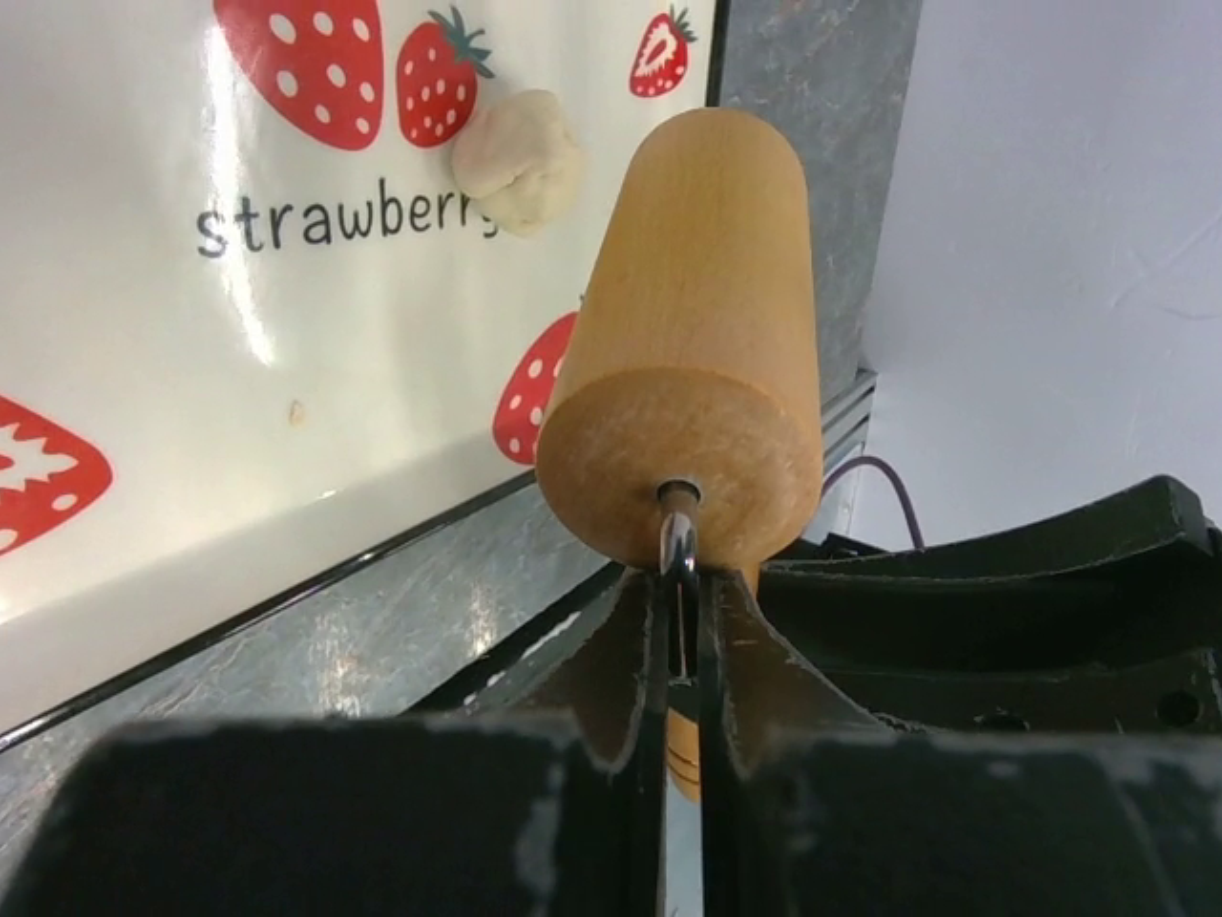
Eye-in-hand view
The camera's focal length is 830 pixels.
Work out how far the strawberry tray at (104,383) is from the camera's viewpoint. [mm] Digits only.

190

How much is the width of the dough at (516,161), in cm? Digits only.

3.9

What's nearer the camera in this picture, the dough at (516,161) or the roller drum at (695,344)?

roller drum

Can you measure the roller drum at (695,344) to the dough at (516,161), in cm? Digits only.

15.6

